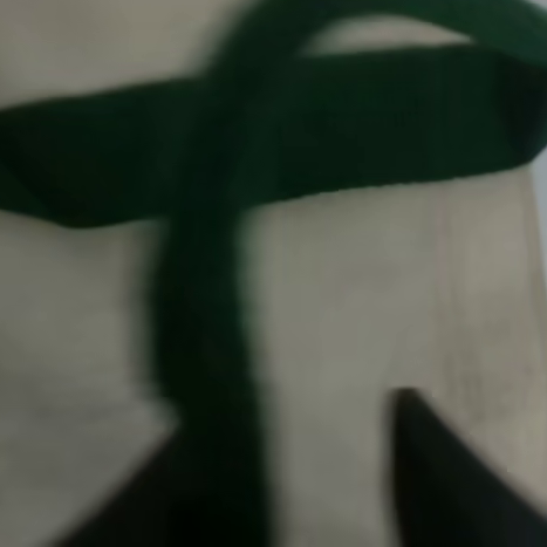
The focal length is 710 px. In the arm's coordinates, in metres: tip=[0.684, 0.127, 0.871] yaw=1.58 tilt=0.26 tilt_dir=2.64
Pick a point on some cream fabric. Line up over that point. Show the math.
Cream fabric: pixel (452, 272)
Where the gripper would land: (252, 294)
Gap right in the picture ≈ 0.073 m
Gap up in the picture ≈ 0.004 m
Picture right, in the arm's axes = (cos(yaw), sin(yaw)) = (cos(1.58), sin(1.58)) = (-0.009, 1.000)
Picture up, in the arm's axes = (-sin(yaw), cos(yaw)) = (-1.000, -0.009)
Move = gap right × picture right + gap up × picture up = 0.073 × (-0.009, 1.000) + 0.004 × (-1.000, -0.009) = (-0.005, 0.073) m
New position = tip + move = (0.684, 0.127) + (-0.005, 0.073) = (0.679, 0.200) m
Distance to move = √((-0.005)² + 0.073²) = 0.073 m
Already lined up (within 0.02 m)? 0.073 ≥ 0.02, so no
